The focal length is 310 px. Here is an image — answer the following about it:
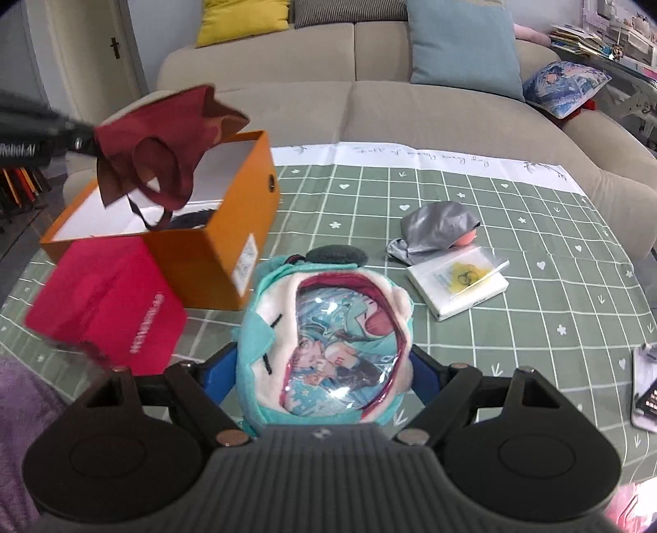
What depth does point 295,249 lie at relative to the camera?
37.0 centimetres

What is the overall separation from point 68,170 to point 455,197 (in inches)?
48.02

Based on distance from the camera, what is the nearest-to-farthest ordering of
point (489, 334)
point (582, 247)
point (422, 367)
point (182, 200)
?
1. point (422, 367)
2. point (182, 200)
3. point (489, 334)
4. point (582, 247)

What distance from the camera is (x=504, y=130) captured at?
0.597 m

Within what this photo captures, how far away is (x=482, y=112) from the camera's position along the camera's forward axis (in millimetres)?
670

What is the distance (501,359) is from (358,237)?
21.9cm

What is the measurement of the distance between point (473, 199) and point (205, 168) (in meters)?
0.401

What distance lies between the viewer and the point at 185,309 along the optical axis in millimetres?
325

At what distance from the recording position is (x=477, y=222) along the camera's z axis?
299 millimetres

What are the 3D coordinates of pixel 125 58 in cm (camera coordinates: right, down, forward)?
(-185.2, -203.9, 185.2)

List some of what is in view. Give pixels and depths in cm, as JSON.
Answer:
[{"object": "pink box", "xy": [106, 303], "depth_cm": 19.6}, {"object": "flat white packet", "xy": [455, 287], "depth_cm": 28.8}, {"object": "open orange box", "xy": [229, 229], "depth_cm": 27.7}, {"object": "teal plush pouch", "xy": [328, 340], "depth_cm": 13.2}, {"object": "bench", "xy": [472, 196], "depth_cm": 42.1}]

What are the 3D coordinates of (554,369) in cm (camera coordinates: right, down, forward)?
(22.8, 9.2, 23.1)

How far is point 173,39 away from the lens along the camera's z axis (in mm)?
1087

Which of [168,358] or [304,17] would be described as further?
[304,17]

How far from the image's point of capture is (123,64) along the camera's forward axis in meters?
1.887

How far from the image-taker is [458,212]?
0.314m

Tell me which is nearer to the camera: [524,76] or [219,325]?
[219,325]

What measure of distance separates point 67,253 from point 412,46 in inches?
45.87
